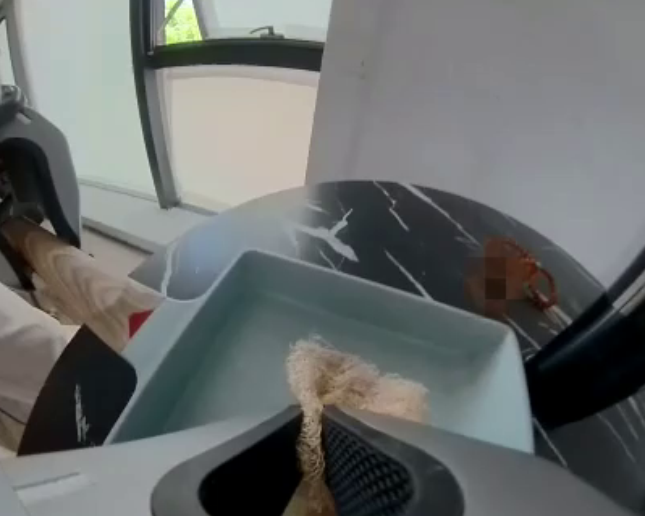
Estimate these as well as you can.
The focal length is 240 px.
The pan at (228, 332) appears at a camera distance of 15.0 cm.
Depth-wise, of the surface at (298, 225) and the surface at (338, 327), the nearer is the surface at (338, 327).
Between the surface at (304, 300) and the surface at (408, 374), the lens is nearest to the surface at (408, 374).
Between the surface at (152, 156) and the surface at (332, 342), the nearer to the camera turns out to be the surface at (332, 342).
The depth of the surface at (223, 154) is 111.4 cm.
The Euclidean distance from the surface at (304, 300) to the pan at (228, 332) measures 6.0 cm.
